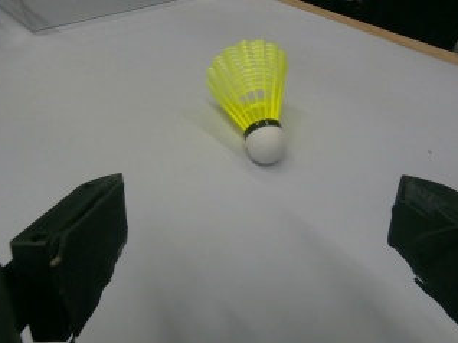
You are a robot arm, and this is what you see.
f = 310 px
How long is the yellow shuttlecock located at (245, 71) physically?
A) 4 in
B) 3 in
B)
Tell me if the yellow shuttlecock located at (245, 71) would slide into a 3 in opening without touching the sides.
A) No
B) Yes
B)
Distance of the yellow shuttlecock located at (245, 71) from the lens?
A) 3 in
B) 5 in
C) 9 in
C)
